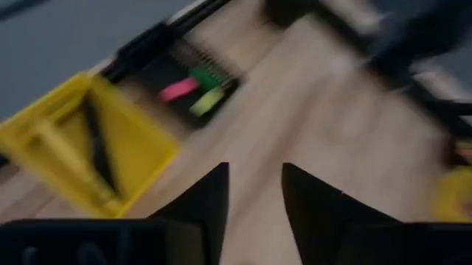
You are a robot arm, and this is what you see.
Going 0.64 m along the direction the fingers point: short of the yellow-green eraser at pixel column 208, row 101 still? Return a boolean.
False
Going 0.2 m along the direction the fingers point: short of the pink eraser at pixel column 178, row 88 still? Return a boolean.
True
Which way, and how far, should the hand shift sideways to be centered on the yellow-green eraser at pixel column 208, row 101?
Left 0.055 m
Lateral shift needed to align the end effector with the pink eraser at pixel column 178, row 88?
Left 0.099 m
